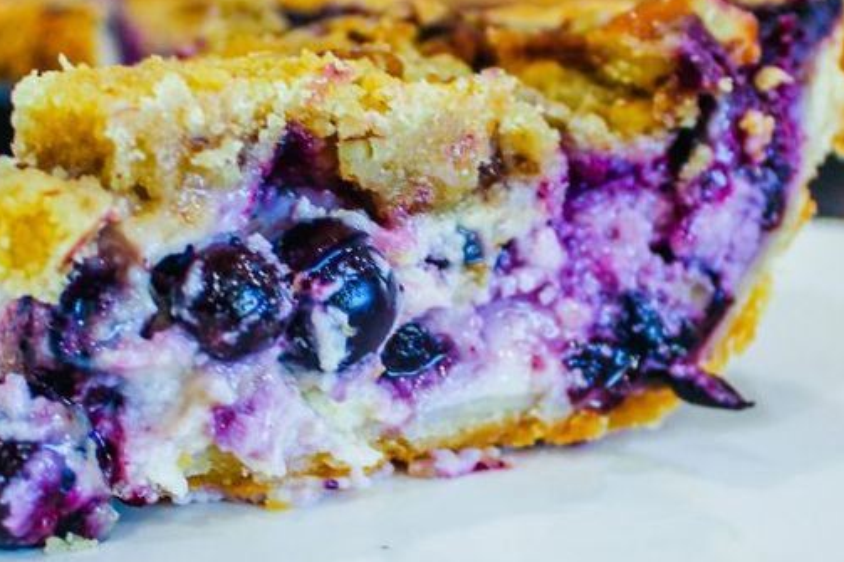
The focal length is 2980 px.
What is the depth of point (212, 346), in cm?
29.2
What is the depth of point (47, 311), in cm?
28.7
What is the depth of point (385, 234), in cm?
30.4
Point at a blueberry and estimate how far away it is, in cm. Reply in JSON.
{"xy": [336, 294], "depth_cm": 29.8}
